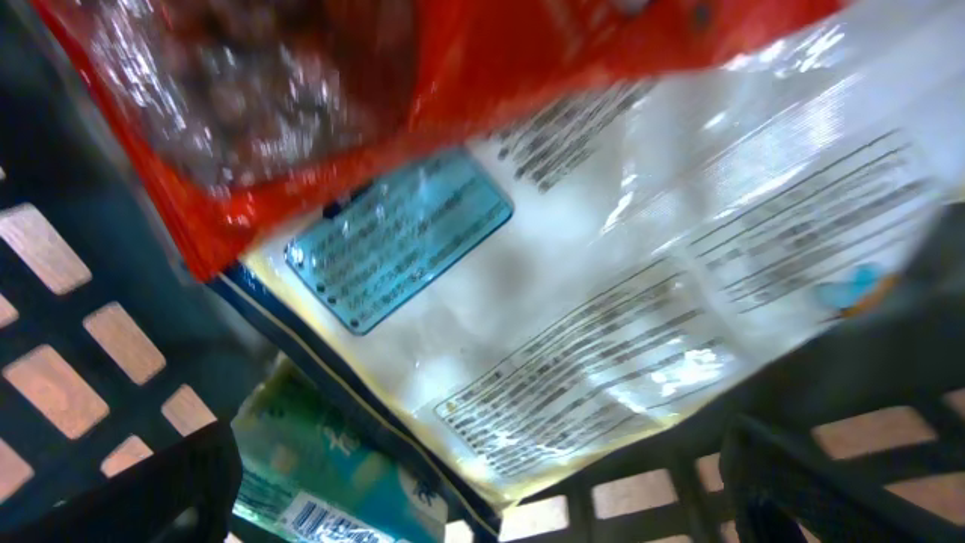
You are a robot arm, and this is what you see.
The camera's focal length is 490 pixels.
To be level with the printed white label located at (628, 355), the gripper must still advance 36 mm.
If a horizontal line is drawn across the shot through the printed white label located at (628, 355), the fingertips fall below it.
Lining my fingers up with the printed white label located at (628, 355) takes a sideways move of 39 mm to the right.
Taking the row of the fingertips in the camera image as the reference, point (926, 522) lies below it.
